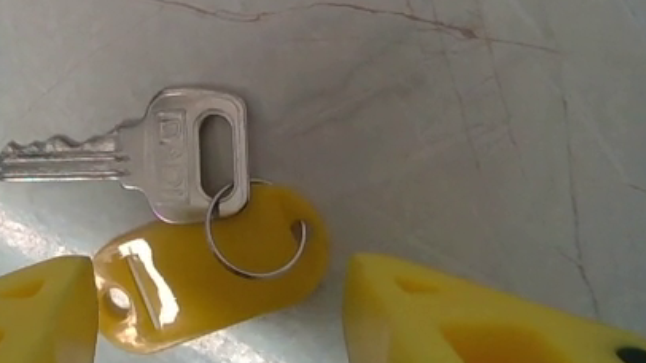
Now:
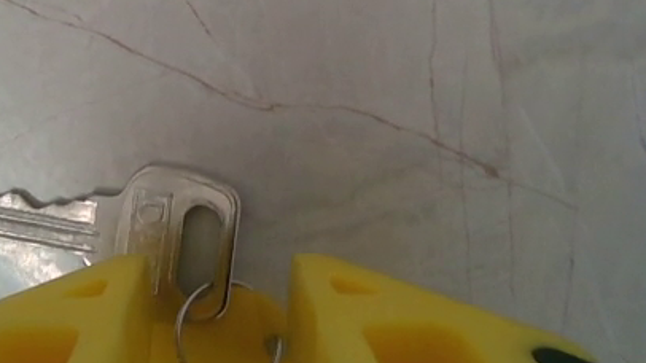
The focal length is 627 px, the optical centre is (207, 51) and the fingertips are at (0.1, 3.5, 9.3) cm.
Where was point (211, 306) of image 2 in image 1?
[235, 203]
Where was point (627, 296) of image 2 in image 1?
[626, 125]
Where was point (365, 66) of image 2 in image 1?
out of view
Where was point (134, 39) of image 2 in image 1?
out of view
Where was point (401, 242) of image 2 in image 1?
[400, 116]
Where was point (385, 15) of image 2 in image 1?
out of view
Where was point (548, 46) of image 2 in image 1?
out of view
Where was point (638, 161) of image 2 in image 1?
out of view
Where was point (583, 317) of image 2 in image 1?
[587, 154]
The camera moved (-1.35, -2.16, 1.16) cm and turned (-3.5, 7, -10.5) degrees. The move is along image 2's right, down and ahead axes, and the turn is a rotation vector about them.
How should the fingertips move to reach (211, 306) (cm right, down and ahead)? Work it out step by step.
In image 1: (235, 203)
Lens distortion: small
With the camera's turn undone = (235, 203) rotated by (3.5, -7, 10.5) degrees = (134, 159)
Disparity in y = 159 - 306 = -147 px
Pixels from centre = 159 - 51 = 108 px
Depth = (focal length × move down - pixels from centre × move ahead) / disparity = (627 × (-2.16) - 108 × 1.16) / (-147) = (-1354.32 - 125.28) / (-147) = -1479.6 / (-147) = 10.1 cm
Right of the camera = (x - centre x) × depth / focal length = (211 - 207) × 10.1 / 627 = 0.1 cm
Down from the camera = (y - centre y) × depth / focal length = (306 - 51) × 10.1 / 627 = 4.1 cm
From the fingertips = (right, down, depth) - fingertips = (0.1, 4.1, 10.1) - (0.1, 3.5, 9.3) = (0.0, 0.6, 0.8) cm
Between the fingers? yes
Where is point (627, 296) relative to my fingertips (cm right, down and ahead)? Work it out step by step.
In image 1: (626, 125)
Lens distortion: small
With the camera's turn undone = (626, 125) rotated by (3.5, -7, 10.5) degrees = (505, 146)
Disparity in y = 146 - 296 = -150 px
Pixels from centre = 146 - 51 = 95 px
Depth = (focal length × move down - pixels from centre × move ahead) / disparity = (627 × (-2.16) - 95 × 1.16) / (-150) = (-1354.32 - 110.2) / (-150) = -1464.52 / (-150) = 9.8 cm
Right of the camera = (x - centre x) × depth / focal length = (627 - 207) × 9.8 / 627 = 6.6 cm
Down from the camera = (y - centre y) × depth / focal length = (296 - 51) × 9.8 / 627 = 3.8 cm
From the fingertips = (right, down, depth) - fingertips = (6.6, 3.8, 9.8) - (0.1, 3.5, 9.3) = (6.5, 0.3, 0.5) cm
Between the fingers? no
